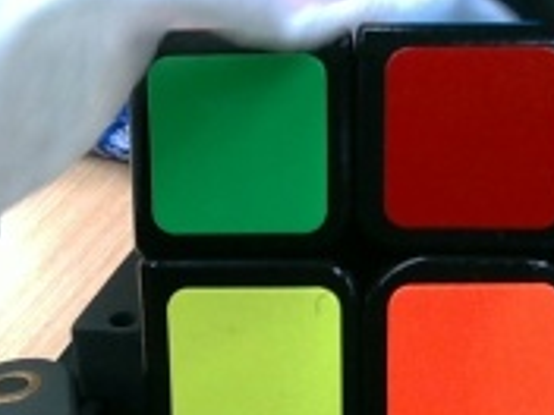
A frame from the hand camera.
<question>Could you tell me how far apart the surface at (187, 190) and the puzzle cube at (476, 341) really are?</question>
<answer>3 cm</answer>
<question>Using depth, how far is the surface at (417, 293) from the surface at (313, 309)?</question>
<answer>1 cm</answer>
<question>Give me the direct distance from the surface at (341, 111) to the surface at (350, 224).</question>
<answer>1 cm</answer>
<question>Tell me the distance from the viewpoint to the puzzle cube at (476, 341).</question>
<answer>6 cm</answer>
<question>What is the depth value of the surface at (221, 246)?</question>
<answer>7 cm</answer>
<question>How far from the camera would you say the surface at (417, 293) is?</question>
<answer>7 cm</answer>
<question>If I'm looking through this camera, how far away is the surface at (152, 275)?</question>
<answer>7 cm</answer>
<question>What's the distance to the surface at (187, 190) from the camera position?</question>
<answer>7 cm</answer>
